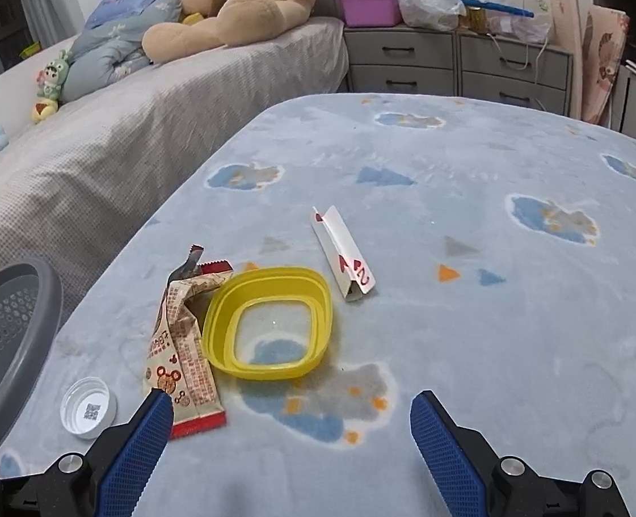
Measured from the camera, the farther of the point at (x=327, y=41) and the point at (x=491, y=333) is the point at (x=327, y=41).
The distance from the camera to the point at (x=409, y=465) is 13.3 cm.
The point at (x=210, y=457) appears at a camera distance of 14.6 cm.
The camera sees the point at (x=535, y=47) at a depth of 95.0 cm.
